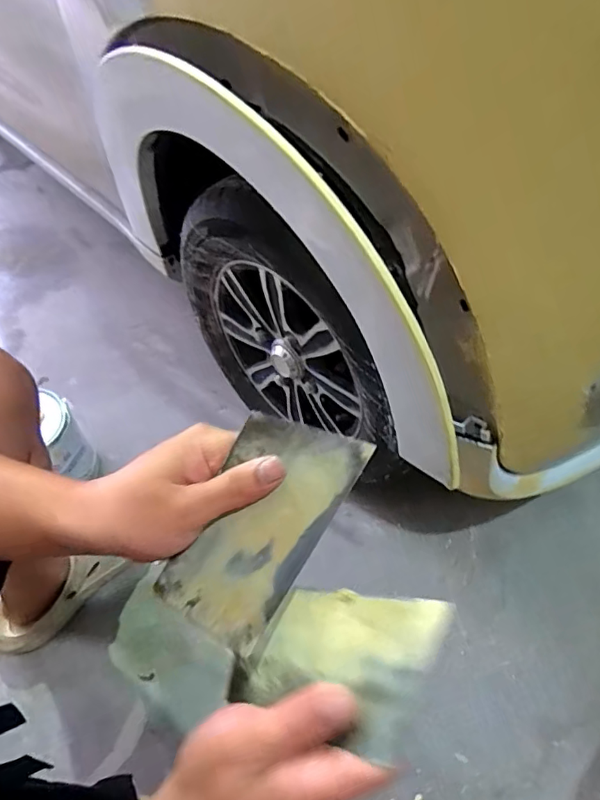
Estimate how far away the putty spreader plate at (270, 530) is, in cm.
30.9
